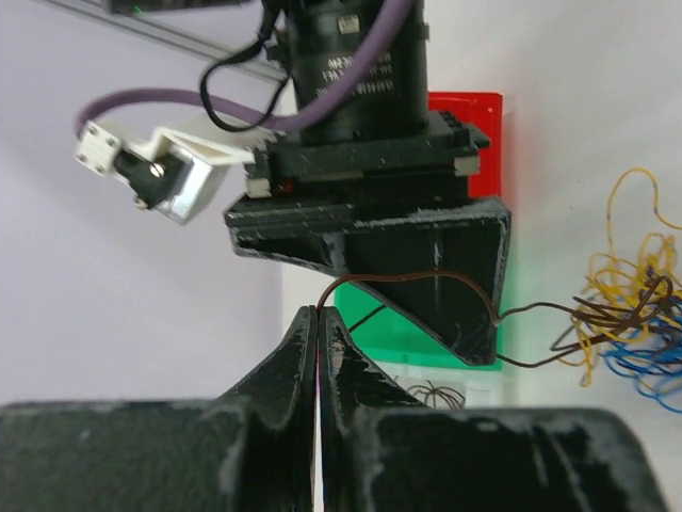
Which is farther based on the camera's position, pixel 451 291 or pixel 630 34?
pixel 630 34

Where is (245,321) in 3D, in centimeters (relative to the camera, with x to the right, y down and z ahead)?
(-16.4, 11.2, 78.3)

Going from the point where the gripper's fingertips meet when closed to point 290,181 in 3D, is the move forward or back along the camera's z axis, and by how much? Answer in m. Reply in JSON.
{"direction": "forward", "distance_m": 0.035}

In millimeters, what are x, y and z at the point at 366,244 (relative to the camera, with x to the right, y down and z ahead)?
(9, -4, 178)

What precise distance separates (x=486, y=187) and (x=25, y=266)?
0.625m

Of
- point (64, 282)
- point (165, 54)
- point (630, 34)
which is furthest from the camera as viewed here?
point (165, 54)

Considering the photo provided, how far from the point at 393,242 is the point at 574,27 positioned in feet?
1.084

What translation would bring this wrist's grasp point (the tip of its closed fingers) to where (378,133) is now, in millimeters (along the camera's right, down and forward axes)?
(21, -66, 27)

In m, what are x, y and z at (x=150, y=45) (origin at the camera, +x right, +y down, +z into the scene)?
(-0.359, -0.397, 0.852)

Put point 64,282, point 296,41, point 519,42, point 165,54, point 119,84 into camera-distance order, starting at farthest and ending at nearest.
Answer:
1. point 165,54
2. point 119,84
3. point 64,282
4. point 519,42
5. point 296,41

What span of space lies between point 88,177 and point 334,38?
684 mm

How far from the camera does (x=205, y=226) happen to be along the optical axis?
2.615 ft

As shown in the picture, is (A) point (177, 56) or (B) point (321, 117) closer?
(B) point (321, 117)

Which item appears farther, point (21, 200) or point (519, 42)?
point (21, 200)

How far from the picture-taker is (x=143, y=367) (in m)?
0.674

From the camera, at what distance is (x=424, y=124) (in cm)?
18.5

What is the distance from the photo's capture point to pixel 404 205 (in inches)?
6.70

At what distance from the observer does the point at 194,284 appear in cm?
75.6

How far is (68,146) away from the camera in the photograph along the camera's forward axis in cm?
71.7

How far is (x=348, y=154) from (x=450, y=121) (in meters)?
0.049

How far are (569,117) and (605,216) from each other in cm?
9.1

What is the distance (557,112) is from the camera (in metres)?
0.391

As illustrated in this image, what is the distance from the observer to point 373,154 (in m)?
0.169

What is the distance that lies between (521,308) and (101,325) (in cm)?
57.5

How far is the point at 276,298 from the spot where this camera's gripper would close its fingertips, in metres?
0.691

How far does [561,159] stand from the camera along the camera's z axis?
0.382m

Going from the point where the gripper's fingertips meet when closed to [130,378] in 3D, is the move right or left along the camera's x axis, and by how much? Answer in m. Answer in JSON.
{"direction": "left", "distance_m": 0.302}
